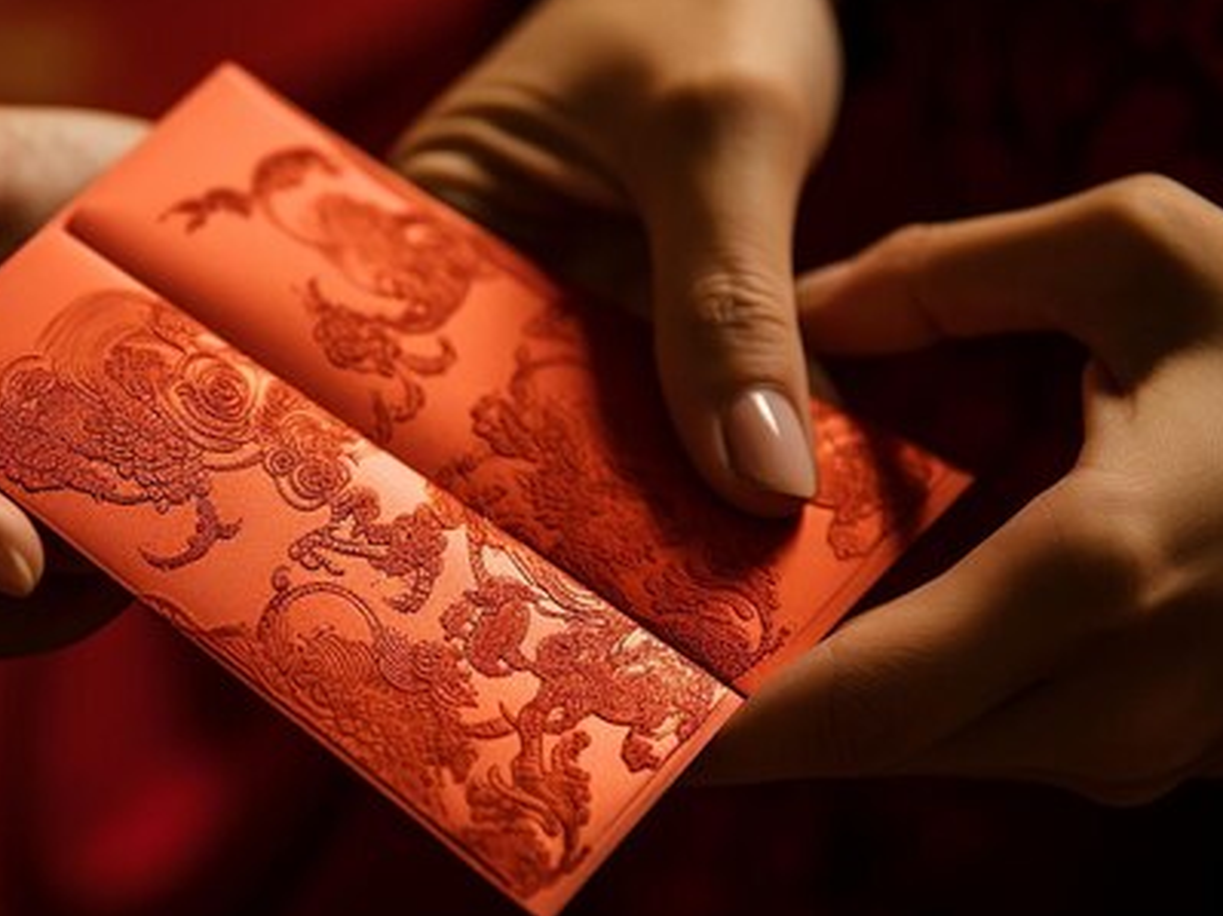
Measure how far the red envelope at (396, 482) and the spot at pixel (960, 274) are from each other. 5 in
Measure how far the spot at pixel (936, 136) and the spot at pixel (1221, 163) are from each other. 3 in
Can you tell me which is farther away, the spot at pixel (936, 136) or the spot at pixel (960, 274)? the spot at pixel (936, 136)
Which is more close to camera, the spot at pixel (1092, 543) or the spot at pixel (1221, 163)? the spot at pixel (1092, 543)
Camera distance of the red envelope at (396, 482)? 14 in
